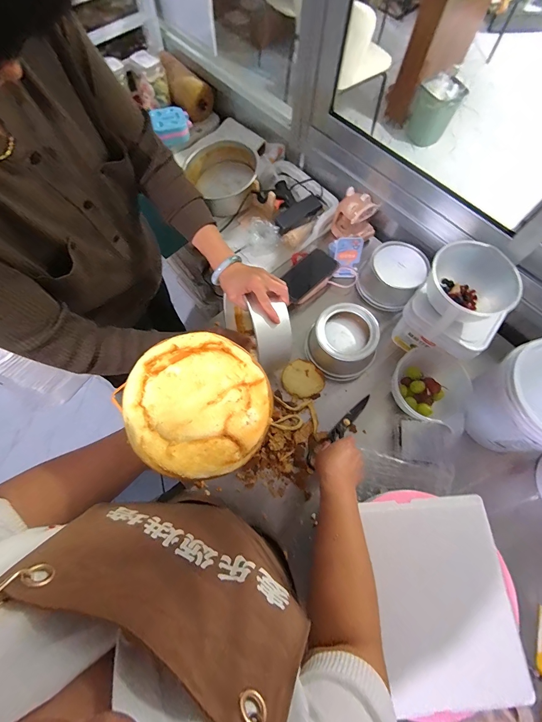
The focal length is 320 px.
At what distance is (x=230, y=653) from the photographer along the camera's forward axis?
0.24 m

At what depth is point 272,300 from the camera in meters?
0.61

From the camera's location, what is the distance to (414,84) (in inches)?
73.03

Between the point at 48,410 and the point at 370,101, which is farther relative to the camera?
the point at 370,101

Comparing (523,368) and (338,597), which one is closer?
(338,597)

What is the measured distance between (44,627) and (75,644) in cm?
2.6

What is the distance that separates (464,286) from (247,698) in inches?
27.72

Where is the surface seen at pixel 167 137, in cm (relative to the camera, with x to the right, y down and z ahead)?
(-29.7, -64.3, 92.5)

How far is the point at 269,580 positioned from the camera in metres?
0.32

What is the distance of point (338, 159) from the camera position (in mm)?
904

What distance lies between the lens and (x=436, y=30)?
1641 millimetres

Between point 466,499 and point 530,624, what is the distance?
322 millimetres

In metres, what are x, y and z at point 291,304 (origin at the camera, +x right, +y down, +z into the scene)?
(0.051, -0.137, 0.783)

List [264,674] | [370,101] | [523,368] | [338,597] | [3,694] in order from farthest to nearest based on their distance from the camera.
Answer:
[370,101] > [523,368] > [338,597] > [264,674] > [3,694]

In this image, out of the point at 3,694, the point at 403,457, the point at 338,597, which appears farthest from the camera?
the point at 403,457

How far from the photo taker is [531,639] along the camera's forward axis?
1.933ft

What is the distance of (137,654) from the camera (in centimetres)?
23.5

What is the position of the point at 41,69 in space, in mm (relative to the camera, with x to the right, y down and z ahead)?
(-268, -341, 377)

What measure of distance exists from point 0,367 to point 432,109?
251.2 cm

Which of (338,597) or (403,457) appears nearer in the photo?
(338,597)

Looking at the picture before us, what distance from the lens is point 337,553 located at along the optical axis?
42.1 cm

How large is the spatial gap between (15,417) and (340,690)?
1.56m

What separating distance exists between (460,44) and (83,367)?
2.59 m
